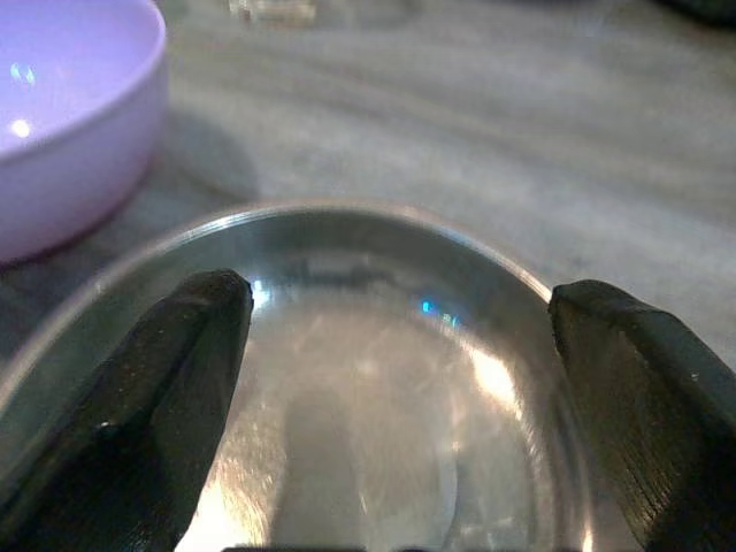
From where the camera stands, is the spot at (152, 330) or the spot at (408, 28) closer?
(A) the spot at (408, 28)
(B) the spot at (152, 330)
B
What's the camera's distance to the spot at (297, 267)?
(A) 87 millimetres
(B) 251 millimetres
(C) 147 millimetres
C
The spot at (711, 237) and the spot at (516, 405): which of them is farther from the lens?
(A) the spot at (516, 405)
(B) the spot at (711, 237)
B
